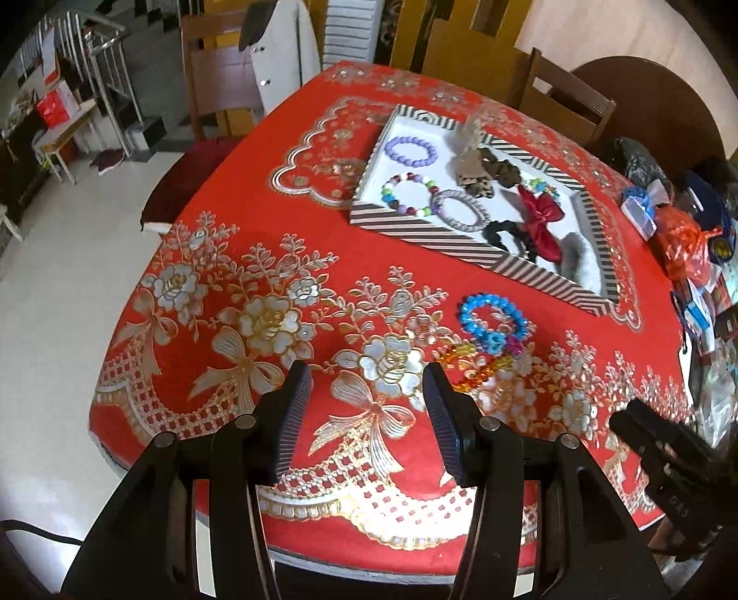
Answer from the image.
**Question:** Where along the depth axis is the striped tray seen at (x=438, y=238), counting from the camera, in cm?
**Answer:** Roughly 24.9 cm.

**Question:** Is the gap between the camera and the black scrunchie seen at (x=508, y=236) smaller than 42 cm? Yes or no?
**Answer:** Yes.

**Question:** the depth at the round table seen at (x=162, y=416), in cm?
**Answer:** Roughly 17.2 cm.

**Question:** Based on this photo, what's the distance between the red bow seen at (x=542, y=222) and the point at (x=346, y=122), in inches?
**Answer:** Roughly 11.9 in.

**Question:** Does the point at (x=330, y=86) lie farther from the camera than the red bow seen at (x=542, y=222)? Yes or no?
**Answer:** Yes.

